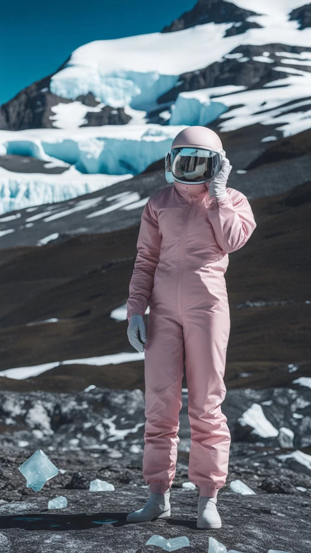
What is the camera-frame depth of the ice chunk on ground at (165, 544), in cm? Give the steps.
Opposite edges: (146, 543), (189, 545)
Physical size across the line of sight ≈ 25.6 cm
Size in the image = √((189 - 146)² + (545 - 543)²) = 43 px
Focal length ≈ 670 px
Distance = focal length × physical size / size in the image = 670 × 25.6 / 43 = 398.9 cm
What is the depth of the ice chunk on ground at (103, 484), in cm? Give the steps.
Opposite edges: (89, 488), (114, 487)
Physical size across the line of sight ≈ 23.5 cm
Size in the image = √((114 - 89)² + (488 - 487)²) = 25 px
Distance = focal length × physical size / size in the image = 670 × 23.5 / 25 = 629.8 cm
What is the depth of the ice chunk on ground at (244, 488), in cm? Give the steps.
Opposite edges: (232, 480), (251, 495)
Physical size across the line of sight ≈ 23.2 cm
Size in the image = √((251 - 232)² + (495 - 480)²) = 24 px
Distance = focal length × physical size / size in the image = 670 × 23.2 / 24 = 647.7 cm
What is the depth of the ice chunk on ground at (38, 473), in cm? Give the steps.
Opposite edges: (26, 487), (52, 463)
Physical size across the line of sight ≈ 25.9 cm
Size in the image = √((52 - 26)² + (487 - 463)²) = 35 px
Distance = focal length × physical size / size in the image = 670 × 25.9 / 35 = 495.8 cm
